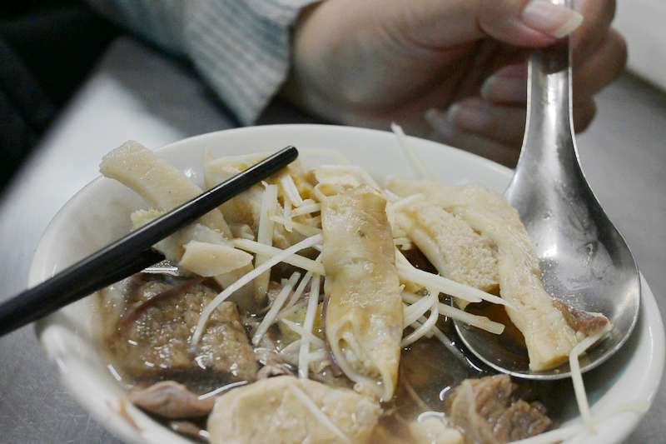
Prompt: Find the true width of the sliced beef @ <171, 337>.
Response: about 28 millimetres

